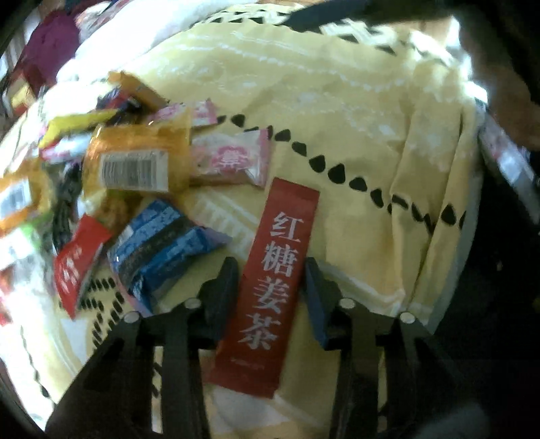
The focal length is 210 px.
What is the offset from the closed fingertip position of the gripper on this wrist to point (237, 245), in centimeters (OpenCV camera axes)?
(-1.9, -1.4, 1.0)

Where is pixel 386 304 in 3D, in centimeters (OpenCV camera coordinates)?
(8.6, 6.4, 12.0)

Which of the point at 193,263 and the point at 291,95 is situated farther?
the point at 291,95

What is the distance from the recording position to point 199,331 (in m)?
0.07

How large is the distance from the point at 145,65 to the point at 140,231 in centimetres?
51.7

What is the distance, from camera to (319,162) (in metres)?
0.18

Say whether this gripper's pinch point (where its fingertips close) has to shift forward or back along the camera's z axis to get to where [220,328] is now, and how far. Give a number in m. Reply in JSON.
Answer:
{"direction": "back", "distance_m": 0.055}

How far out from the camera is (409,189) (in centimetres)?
16.5

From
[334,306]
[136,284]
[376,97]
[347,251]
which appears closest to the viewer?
[334,306]

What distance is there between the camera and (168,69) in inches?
13.12

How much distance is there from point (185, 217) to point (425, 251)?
193mm

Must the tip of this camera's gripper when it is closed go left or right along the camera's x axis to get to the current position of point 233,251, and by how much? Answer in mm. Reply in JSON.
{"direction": "left", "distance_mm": 22}

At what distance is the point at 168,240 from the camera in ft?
0.42

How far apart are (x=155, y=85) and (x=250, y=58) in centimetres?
19.0

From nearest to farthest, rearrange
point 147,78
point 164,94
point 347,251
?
point 347,251
point 164,94
point 147,78

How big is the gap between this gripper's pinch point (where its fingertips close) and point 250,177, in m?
0.08

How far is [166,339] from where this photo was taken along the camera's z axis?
0.06 m

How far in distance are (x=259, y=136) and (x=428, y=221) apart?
183 mm

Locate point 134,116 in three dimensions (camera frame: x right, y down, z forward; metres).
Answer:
(-0.166, -0.123, 0.199)

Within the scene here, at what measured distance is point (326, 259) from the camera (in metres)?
0.14

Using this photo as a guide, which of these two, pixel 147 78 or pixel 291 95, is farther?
pixel 147 78

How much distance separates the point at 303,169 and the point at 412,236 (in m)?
0.11

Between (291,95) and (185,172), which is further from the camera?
(291,95)

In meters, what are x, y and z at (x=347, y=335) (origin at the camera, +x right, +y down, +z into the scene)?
(0.030, 0.044, 0.062)

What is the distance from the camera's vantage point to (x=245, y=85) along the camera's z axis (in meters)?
0.28

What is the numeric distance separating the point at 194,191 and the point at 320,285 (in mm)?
124

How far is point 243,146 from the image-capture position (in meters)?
0.18
